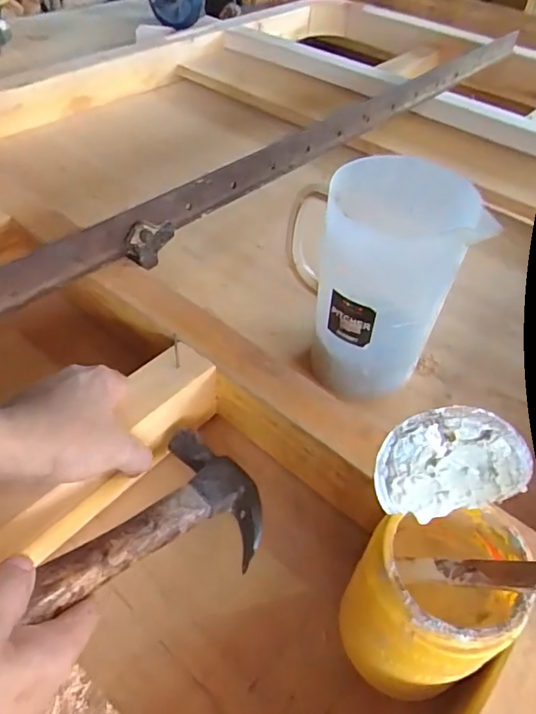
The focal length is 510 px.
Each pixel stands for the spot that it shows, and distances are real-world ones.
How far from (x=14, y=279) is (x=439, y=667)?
1.514ft

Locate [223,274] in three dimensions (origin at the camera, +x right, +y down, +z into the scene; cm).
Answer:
(-6.0, -11.1, 69.0)

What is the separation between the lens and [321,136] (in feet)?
2.430

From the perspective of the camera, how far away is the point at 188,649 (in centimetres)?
39.2

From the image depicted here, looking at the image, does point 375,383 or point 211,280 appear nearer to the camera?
point 375,383

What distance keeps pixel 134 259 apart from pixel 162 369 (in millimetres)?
168

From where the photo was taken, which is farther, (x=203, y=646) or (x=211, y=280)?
(x=211, y=280)

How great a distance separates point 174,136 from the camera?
3.069 ft

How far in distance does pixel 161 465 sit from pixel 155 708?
0.643 ft

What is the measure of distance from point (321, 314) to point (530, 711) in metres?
0.333

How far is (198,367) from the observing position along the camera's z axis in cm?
47.0

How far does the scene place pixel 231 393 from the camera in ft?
1.581

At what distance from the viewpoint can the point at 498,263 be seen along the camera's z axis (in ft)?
2.375

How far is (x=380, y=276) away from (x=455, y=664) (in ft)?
0.943

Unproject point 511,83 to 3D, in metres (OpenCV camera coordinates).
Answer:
(0.520, -0.583, 1.098)

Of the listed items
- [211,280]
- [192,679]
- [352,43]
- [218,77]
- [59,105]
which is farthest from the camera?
[352,43]

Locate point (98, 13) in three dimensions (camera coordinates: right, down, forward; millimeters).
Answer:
(-467, -946, 1419)

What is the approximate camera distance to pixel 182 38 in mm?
1094

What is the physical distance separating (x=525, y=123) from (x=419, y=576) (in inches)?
33.28

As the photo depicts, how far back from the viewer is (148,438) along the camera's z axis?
1.456 feet

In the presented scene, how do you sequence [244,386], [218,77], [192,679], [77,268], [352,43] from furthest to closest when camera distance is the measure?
[352,43] → [218,77] → [77,268] → [244,386] → [192,679]

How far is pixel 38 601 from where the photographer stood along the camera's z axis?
1.011 feet

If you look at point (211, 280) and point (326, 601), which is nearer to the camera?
point (326, 601)
